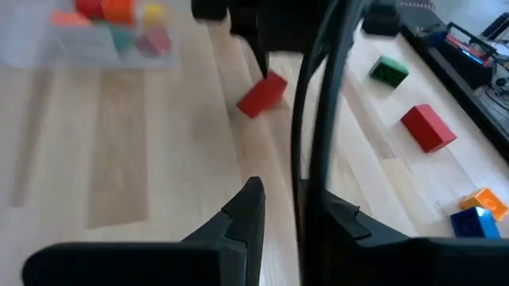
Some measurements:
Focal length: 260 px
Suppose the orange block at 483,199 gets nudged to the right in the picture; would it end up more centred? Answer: no
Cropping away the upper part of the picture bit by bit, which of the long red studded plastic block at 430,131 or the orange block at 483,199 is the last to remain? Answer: the orange block
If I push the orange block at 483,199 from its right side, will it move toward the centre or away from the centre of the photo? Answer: toward the centre
